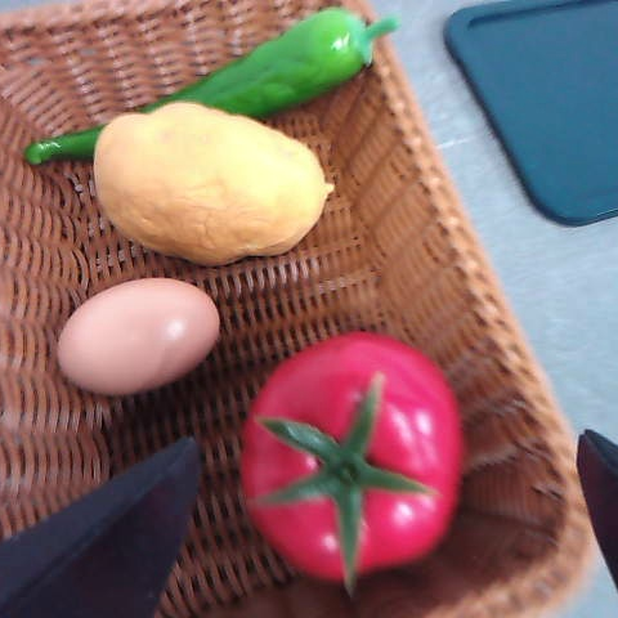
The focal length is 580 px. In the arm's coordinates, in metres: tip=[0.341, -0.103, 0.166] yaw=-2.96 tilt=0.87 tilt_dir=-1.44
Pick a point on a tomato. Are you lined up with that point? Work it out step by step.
Tomato: at (352, 455)
Spot straight below the gripper: (381, 509)
Offset right in the image ≈ -0.009 m
Offset up in the image ≈ 0.015 m
Image right, in the arm's axes = (cos(yaw), sin(yaw)) = (cos(-2.96), sin(-2.96)) = (-0.984, -0.181)
Image up, in the arm's axes = (-sin(yaw), cos(yaw)) = (0.181, -0.984)
Move = offset right × image right + offset up × image up = -0.009 × (-0.984, -0.181) + 0.015 × (0.181, -0.984) = (0.012, -0.013) m
New position = tip + move = (0.341, -0.103) + (0.012, -0.013) = (0.353, -0.116) m
Distance to move = √(0.012² + (-0.013)²) = 0.018 m
Lined up (within 0.02 m)? 0.018 < 0.02, so yes
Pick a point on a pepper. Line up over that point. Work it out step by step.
Pepper: at (252, 79)
Spot straight below the gripper: (381, 509)
Offset right in the image ≈ -0.061 m
Offset up in the image ≈ 0.194 m
Image right, in the arm's axes = (cos(yaw), sin(yaw)) = (cos(-2.96), sin(-2.96)) = (-0.984, -0.181)
Image up, in the arm's axes = (-sin(yaw), cos(yaw)) = (0.181, -0.984)
Move = offset right × image right + offset up × image up = -0.061 × (-0.984, -0.181) + 0.194 × (0.181, -0.984) = (0.095, -0.180) m
New position = tip + move = (0.341, -0.103) + (0.095, -0.180) = (0.436, -0.283) m
Distance to move = √(0.095² + (-0.180)²) = 0.204 m
Lined up before the move (within 0.02 m)? 0.204 ≥ 0.02, so no
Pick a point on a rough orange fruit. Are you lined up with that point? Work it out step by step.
Rough orange fruit: at (210, 183)
Spot straight below the gripper: (381, 509)
Offset right in the image ≈ -0.068 m
Offset up in the image ≈ 0.122 m
Image right, in the arm's axes = (cos(yaw), sin(yaw)) = (cos(-2.96), sin(-2.96)) = (-0.984, -0.181)
Image up, in the arm's axes = (-sin(yaw), cos(yaw)) = (0.181, -0.984)
Move = offset right × image right + offset up × image up = -0.068 × (-0.984, -0.181) + 0.122 × (0.181, -0.984) = (0.089, -0.108) m
New position = tip + move = (0.341, -0.103) + (0.089, -0.108) = (0.430, -0.211) m
Distance to move = √(0.089² + (-0.108)²) = 0.140 m
Lined up (within 0.02 m)? 0.140 ≥ 0.02, so no
